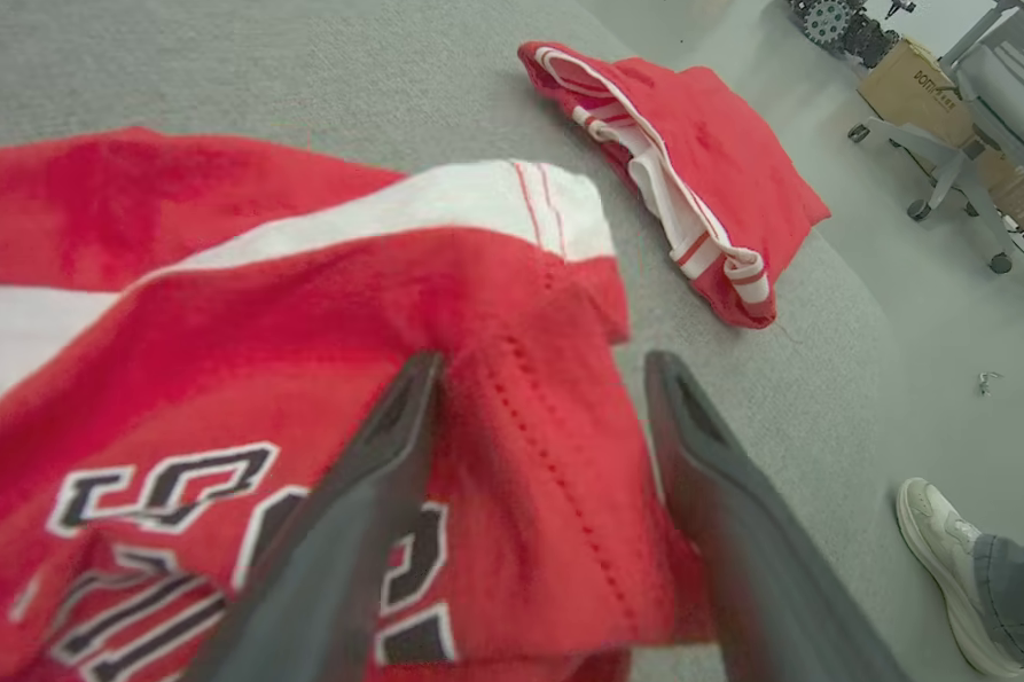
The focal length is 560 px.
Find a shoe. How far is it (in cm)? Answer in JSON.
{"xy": [937, 534], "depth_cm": 78.0}
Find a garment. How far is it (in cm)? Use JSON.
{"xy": [688, 141], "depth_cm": 29.1}
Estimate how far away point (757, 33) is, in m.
2.326
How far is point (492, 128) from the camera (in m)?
0.265
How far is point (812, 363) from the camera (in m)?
0.297
